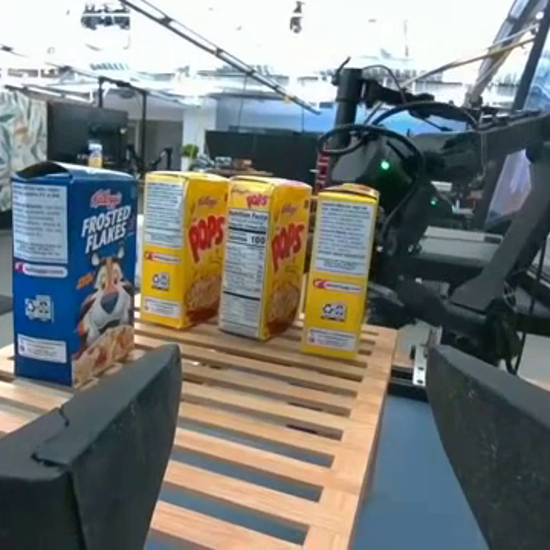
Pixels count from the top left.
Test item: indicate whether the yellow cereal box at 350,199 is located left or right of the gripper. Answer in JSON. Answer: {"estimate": "right"}
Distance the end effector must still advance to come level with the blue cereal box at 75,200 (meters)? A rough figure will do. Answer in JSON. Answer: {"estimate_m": 0.17}
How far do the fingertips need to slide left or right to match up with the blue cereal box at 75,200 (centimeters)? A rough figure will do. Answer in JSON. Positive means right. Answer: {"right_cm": -11}
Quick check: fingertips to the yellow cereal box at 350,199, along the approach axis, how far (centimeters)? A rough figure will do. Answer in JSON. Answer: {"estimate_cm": 24}
